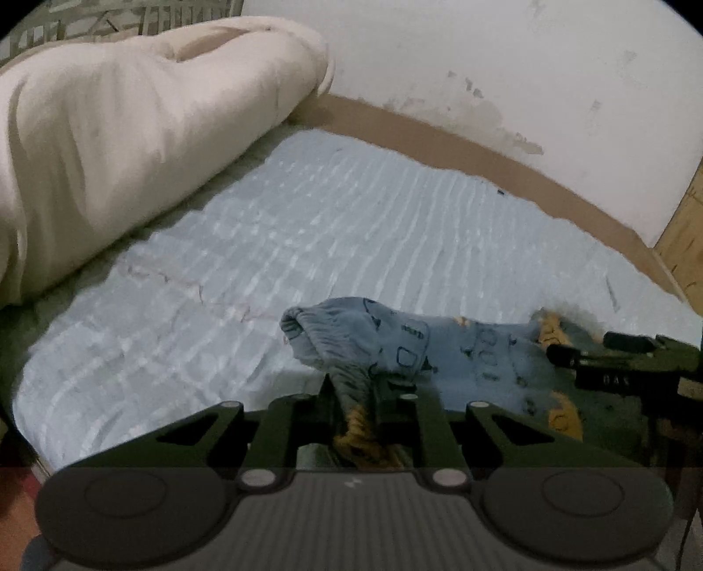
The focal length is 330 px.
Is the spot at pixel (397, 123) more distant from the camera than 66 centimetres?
Yep.
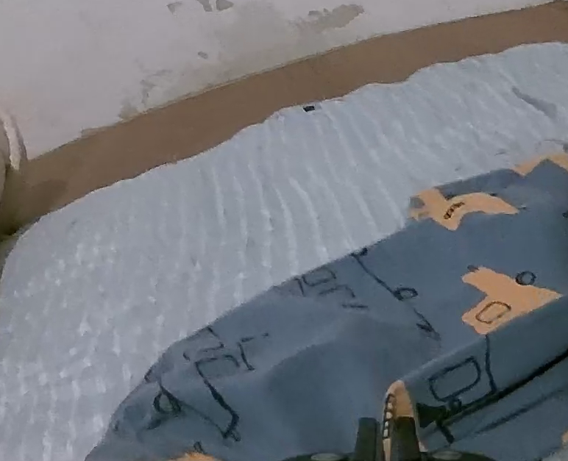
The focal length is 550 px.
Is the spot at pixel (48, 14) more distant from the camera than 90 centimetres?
Yep.
